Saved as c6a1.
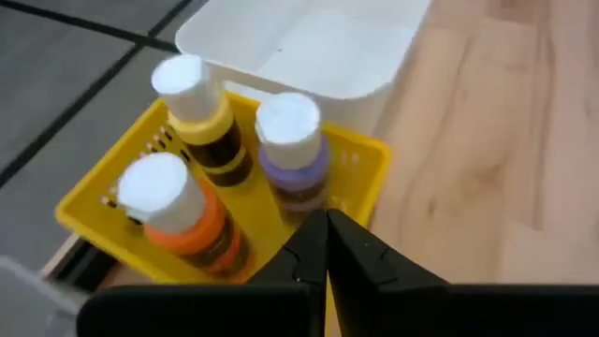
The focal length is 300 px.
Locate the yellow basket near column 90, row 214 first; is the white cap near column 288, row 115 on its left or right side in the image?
right
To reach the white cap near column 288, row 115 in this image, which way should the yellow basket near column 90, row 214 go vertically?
up
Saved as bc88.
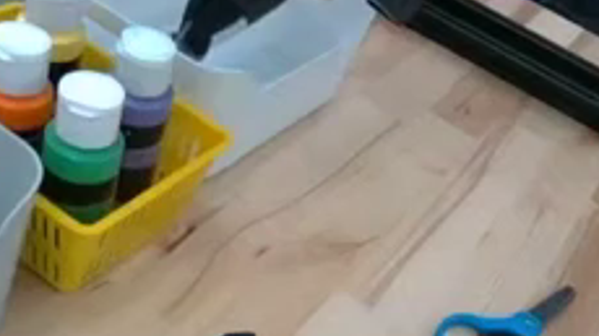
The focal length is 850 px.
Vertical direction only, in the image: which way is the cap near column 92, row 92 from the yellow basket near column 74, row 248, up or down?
up
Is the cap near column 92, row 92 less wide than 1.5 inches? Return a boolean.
true
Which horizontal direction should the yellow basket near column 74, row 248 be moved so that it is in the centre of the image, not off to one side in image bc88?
right
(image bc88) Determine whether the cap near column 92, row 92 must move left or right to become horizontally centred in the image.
right
